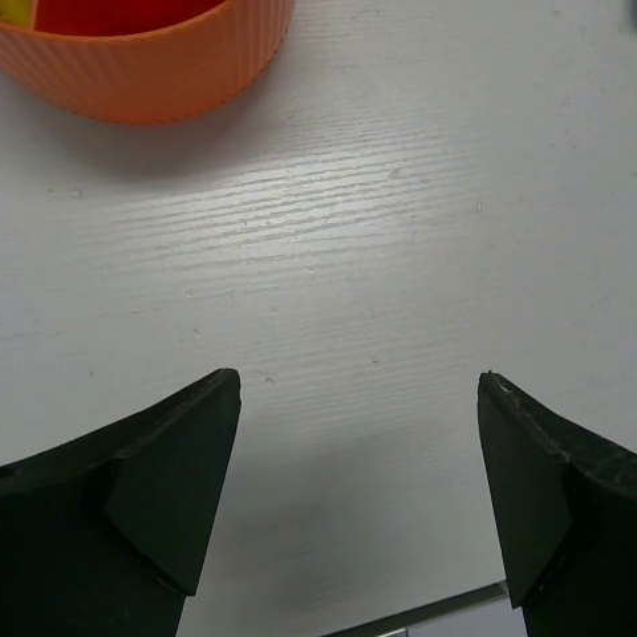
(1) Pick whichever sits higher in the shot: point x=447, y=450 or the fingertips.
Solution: the fingertips
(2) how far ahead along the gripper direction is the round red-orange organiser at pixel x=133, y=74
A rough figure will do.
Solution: 10 cm
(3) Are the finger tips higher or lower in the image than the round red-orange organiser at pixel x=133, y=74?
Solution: lower
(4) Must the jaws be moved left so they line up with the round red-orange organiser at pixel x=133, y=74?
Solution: yes
